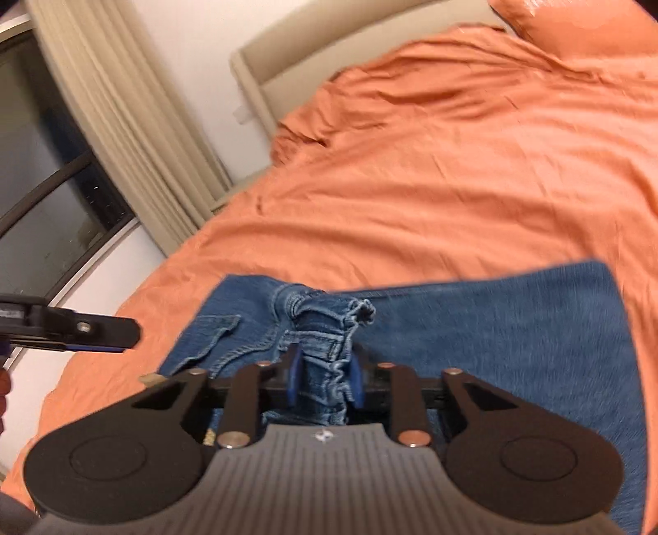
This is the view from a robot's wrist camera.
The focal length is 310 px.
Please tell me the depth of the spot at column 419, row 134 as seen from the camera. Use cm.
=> roughly 52.9 cm
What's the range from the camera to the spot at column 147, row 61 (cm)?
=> roughly 119.9 cm
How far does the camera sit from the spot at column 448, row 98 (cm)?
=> roughly 63.7 cm
